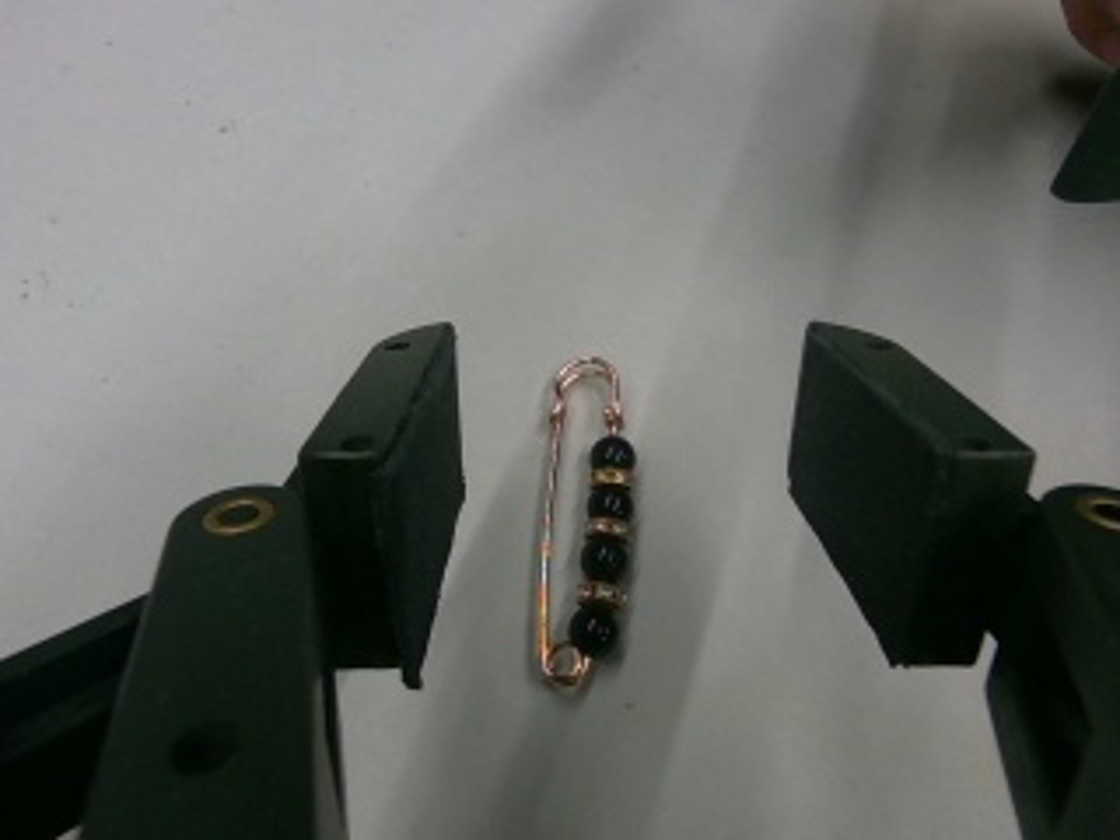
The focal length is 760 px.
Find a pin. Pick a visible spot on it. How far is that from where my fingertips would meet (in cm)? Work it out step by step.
Where the fingertips would meet: at (641, 433), depth ≈ 11.2 cm
Pin: at (565, 656), depth ≈ 11.3 cm
Forward = object depth − fingertip depth = 11.3 − 11.2 = 0.1 cm
Right of the fingertips ≈ -1.1 cm
Down from the fingertips ≈ 3.3 cm
Total distance = √(forward² + right² + down²) = √(0.1² + (-1.1)² + 3.3²) = 3.5 cm
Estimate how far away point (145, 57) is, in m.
0.162
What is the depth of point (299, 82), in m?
0.165
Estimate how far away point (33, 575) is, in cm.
10.8
